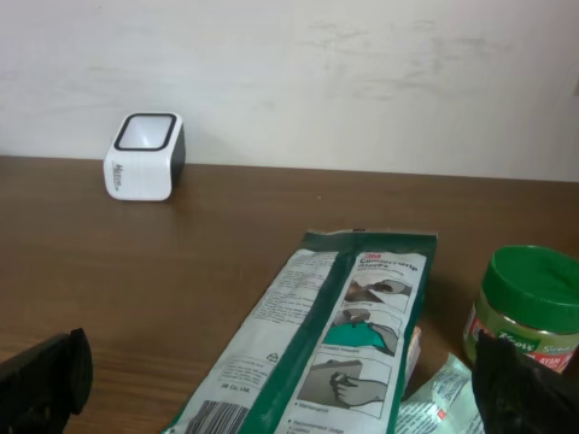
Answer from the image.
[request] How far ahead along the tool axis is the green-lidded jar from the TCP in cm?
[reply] 12.8 cm
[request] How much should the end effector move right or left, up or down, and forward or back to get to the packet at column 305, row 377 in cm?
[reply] 2.1 cm to the right; 12.9 cm down; 11.5 cm forward
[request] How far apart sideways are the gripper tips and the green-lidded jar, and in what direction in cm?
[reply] 16.7 cm to the right
